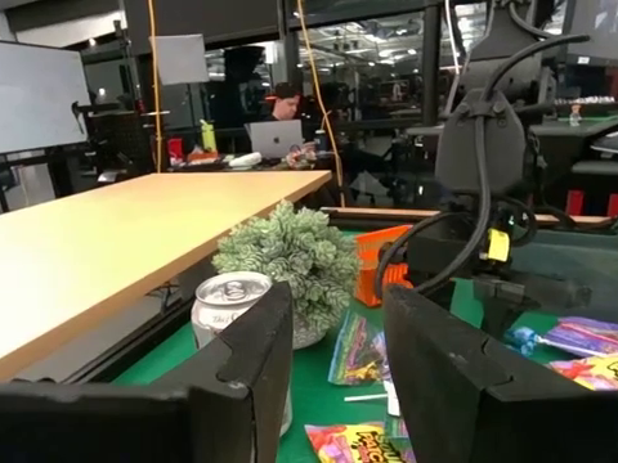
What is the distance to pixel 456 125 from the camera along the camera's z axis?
1.048ft

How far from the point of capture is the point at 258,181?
1221 mm

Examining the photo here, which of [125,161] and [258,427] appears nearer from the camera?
[258,427]

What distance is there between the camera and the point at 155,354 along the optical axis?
1.435 feet

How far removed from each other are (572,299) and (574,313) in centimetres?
17.3

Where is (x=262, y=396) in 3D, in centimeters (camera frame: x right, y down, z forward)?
(-0.7, 2.6, 6.4)

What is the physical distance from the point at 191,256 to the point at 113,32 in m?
3.58

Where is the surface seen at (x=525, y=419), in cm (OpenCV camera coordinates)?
(2.7, 2.3, 5.2)

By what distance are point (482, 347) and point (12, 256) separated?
2.882 feet

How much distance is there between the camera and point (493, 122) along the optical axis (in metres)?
0.31

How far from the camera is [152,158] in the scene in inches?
92.78

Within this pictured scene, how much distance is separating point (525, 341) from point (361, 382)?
171mm

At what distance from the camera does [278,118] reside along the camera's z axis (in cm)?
257.8

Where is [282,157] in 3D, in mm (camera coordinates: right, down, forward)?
(-159, -436, 2460)

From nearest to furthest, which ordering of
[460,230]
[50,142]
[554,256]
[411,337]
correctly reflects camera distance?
[411,337] < [460,230] < [554,256] < [50,142]

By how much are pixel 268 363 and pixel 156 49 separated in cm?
309.6

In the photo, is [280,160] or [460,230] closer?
[460,230]

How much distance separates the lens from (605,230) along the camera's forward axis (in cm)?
63.3

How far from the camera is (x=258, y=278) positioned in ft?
1.03

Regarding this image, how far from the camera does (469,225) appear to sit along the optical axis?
0.34 meters

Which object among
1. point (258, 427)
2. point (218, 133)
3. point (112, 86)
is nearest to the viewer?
point (258, 427)

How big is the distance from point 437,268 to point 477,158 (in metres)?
0.09

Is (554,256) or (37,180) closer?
(554,256)
